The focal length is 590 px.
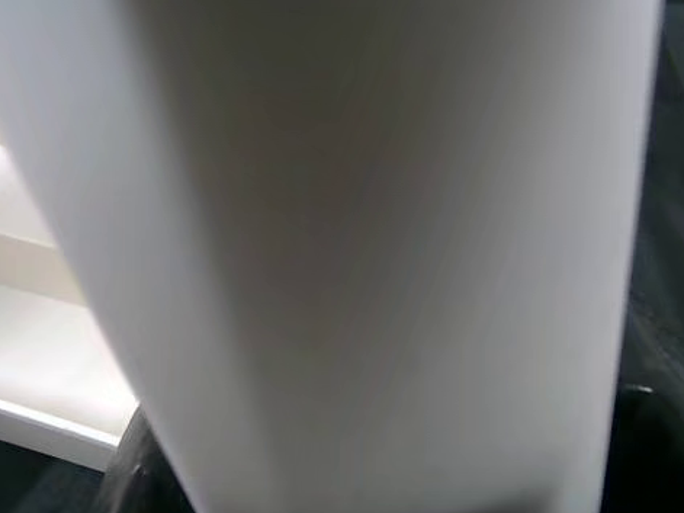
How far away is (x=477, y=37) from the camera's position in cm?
4.4

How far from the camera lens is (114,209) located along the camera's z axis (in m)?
0.052

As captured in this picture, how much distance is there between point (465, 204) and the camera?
1.96 inches

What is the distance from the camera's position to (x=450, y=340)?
0.056 metres

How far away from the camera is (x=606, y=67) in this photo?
48mm

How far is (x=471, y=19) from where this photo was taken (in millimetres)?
43

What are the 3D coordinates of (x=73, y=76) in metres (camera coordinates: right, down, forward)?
(-0.021, -0.014, 0.046)

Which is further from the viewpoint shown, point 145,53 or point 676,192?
point 676,192

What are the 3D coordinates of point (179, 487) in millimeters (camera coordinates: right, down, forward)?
(-19, 26, 68)

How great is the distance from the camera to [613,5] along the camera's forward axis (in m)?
0.046

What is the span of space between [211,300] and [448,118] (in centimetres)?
2.6

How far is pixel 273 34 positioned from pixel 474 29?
15 mm

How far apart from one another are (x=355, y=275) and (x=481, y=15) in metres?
0.023

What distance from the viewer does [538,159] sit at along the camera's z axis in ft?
0.162

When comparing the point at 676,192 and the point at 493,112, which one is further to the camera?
the point at 676,192

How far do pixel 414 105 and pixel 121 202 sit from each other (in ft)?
0.087

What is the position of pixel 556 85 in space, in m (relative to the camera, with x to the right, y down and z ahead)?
(0.017, -0.014, 0.047)

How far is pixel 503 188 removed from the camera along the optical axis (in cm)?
5.0
